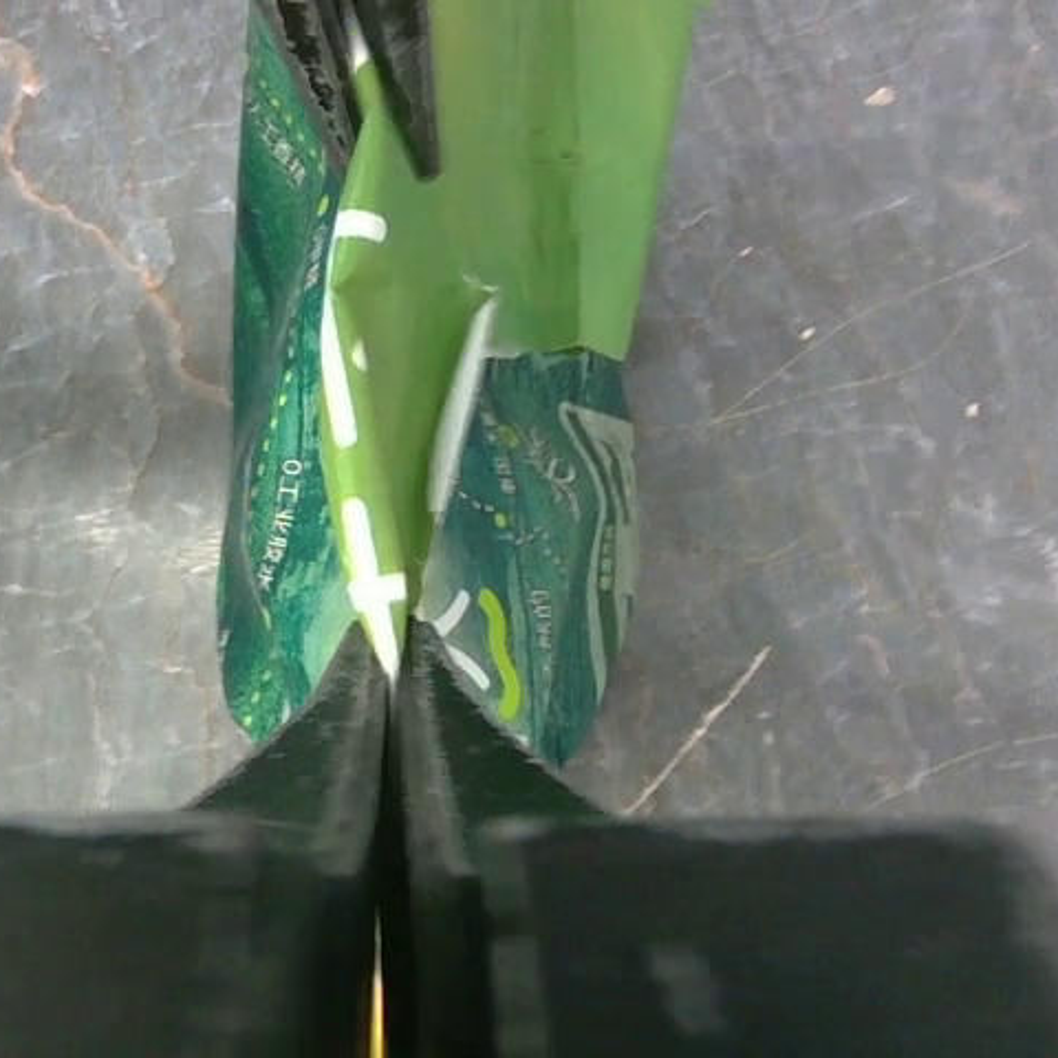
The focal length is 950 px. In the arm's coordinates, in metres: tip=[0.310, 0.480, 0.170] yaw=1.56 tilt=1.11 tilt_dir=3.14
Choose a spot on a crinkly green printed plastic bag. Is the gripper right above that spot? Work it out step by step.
Crinkly green printed plastic bag: at (433, 501)
Going straight down, the gripper lands at: (393, 643)
Error right in the picture ≈ 0.006 m
Error up in the picture ≈ 0.019 m
Picture right, in the arm's axes = (cos(yaw), sin(yaw)) = (cos(1.56), sin(1.56)) = (0.011, 1.000)
Picture up, in the arm's axes = (-sin(yaw), cos(yaw)) = (-1.000, 0.011)
Move = error right × picture right + error up × picture up = 0.006 × (0.011, 1.000) + 0.019 × (-1.000, 0.011) = (-0.019, 0.006) m
New position = tip + move = (0.310, 0.480) + (-0.019, 0.006) = (0.291, 0.486) m
Length of the move = √((-0.019)² + 0.006²) = 0.01992 m
Lined up (within 0.02 m)? 0.01992 < 0.02, so yes
